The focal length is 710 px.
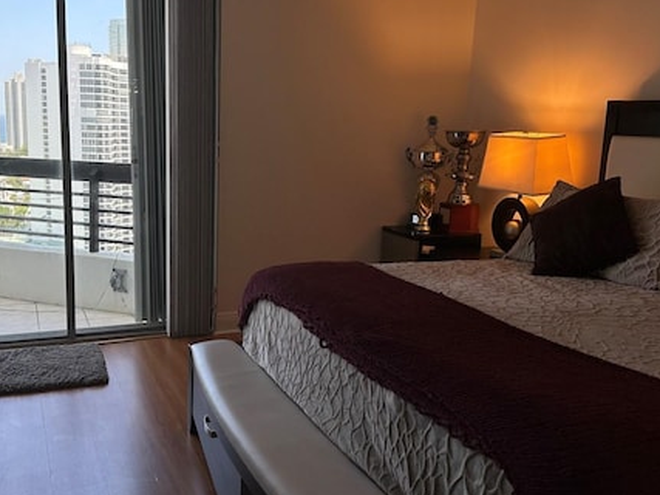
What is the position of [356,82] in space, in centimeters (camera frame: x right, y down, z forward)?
(16, -104, 448)

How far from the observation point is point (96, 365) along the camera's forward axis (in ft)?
12.1

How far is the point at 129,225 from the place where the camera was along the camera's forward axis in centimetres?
425

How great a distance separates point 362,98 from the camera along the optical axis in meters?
4.52

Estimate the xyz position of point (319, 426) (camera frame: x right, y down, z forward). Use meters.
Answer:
(-0.04, 0.56, 2.22)

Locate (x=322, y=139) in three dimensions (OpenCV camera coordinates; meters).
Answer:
(-0.05, -0.68, 4.46)

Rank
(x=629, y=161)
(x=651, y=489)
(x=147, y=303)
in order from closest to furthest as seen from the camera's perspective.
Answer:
1. (x=651, y=489)
2. (x=629, y=161)
3. (x=147, y=303)

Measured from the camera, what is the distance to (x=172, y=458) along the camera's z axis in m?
2.78

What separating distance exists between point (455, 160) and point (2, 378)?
3.05 meters

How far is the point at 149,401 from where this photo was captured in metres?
3.31

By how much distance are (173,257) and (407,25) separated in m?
2.09

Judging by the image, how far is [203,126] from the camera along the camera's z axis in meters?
4.10

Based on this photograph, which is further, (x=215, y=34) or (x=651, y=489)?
(x=215, y=34)

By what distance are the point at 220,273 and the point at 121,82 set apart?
1.28m

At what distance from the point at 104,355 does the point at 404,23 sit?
276cm

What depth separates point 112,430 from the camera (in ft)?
9.81

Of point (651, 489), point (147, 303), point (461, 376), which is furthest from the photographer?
point (147, 303)

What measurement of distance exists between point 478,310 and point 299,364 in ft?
2.09

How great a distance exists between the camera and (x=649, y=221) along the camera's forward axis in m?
3.10

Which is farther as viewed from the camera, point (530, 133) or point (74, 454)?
point (530, 133)

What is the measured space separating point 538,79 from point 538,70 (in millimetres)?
53

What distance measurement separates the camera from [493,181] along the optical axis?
401 centimetres

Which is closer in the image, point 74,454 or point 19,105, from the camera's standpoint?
point 74,454
